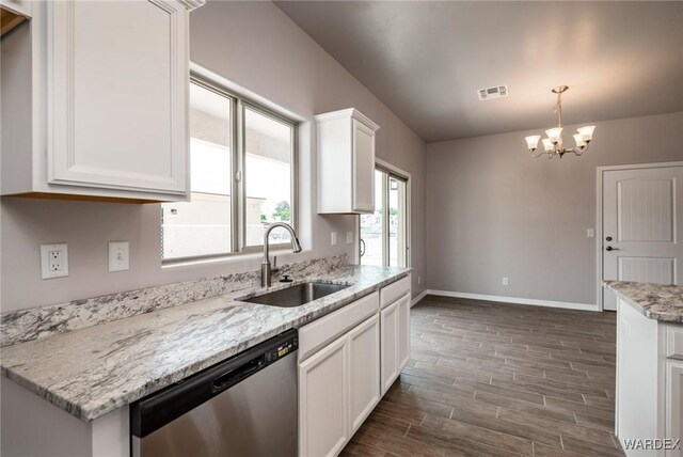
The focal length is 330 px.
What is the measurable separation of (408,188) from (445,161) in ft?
3.97

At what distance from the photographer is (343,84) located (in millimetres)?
3129

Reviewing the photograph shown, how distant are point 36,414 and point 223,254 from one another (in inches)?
45.7

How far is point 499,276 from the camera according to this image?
17.6 ft

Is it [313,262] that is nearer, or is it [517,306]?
[313,262]

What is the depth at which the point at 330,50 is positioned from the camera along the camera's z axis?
9.34ft

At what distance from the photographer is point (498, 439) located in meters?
2.00

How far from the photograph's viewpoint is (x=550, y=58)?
2.93 m

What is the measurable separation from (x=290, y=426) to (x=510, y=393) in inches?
76.3

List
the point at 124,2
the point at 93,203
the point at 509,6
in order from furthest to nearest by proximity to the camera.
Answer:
the point at 509,6
the point at 93,203
the point at 124,2

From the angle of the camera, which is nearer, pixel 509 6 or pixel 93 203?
pixel 93 203

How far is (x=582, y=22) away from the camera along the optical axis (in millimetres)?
2447

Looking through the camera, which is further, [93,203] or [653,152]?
[653,152]

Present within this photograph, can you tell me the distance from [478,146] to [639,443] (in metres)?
4.61

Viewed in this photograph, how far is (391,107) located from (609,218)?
3.53 metres

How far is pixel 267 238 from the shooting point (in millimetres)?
2064

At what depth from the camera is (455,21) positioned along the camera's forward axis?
2.44 m

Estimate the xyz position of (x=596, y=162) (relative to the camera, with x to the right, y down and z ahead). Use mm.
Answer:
(3676, -948, 4773)

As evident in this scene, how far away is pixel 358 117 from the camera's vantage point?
262 cm

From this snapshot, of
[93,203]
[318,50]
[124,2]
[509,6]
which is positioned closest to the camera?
[124,2]

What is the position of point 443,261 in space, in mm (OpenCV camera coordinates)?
(1785, 570, 5789)

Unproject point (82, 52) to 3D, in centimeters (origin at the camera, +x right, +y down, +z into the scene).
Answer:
(-78, -53, 99)

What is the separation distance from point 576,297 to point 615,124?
2.53m
